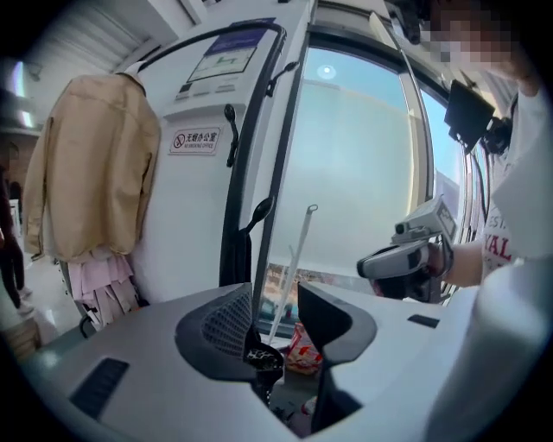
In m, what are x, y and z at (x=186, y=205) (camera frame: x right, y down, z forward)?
(-0.360, -0.058, 0.444)

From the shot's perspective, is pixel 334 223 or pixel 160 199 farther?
pixel 334 223

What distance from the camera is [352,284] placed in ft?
2.654

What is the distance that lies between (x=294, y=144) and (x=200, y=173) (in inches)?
21.69

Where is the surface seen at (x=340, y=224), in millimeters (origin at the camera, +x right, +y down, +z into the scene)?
(370, 25, 739)

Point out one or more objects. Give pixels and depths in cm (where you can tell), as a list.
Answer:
- white wall sign (194, 141): 42.2 cm
- poster (226, 59)

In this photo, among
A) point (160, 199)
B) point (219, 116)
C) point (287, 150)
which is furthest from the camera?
point (287, 150)

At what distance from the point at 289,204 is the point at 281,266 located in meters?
0.394

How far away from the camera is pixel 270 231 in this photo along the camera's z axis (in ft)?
2.199

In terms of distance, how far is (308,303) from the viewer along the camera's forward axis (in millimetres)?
95

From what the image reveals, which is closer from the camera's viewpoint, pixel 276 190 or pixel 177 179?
pixel 177 179

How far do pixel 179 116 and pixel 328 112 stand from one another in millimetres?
847

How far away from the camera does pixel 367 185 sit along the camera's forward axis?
697 mm

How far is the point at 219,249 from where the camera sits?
16.67 inches

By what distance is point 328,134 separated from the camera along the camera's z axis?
2.251 feet

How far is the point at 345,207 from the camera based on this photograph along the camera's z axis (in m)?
0.725

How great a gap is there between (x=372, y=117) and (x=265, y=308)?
1700 millimetres

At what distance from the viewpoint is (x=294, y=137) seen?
27.78 inches
